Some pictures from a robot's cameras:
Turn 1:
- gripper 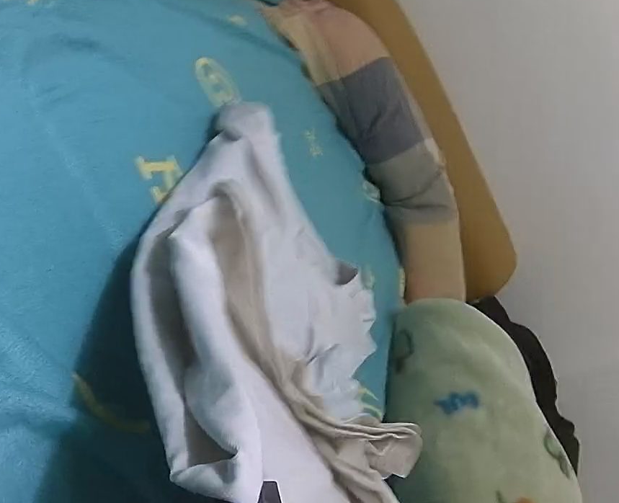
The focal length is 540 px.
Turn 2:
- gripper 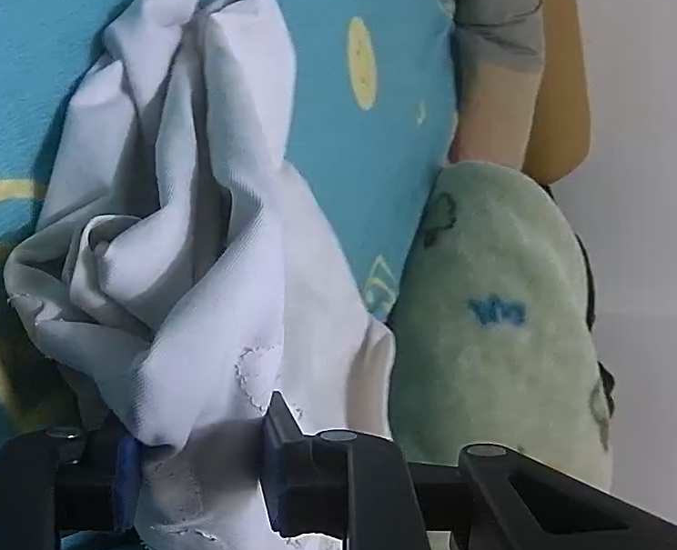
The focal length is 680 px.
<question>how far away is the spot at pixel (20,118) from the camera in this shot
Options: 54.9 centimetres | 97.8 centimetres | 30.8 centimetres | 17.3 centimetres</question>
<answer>17.3 centimetres</answer>
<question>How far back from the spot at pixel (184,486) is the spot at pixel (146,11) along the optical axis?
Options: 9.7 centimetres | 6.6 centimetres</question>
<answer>6.6 centimetres</answer>
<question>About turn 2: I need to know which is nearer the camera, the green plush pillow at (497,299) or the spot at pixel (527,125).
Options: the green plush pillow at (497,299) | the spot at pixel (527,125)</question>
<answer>the green plush pillow at (497,299)</answer>
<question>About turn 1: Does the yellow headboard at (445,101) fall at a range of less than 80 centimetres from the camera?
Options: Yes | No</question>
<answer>No</answer>
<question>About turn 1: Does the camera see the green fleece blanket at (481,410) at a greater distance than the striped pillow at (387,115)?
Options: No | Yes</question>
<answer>No</answer>
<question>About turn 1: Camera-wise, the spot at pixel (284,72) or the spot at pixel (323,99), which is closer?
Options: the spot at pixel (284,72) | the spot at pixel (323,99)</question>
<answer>the spot at pixel (284,72)</answer>
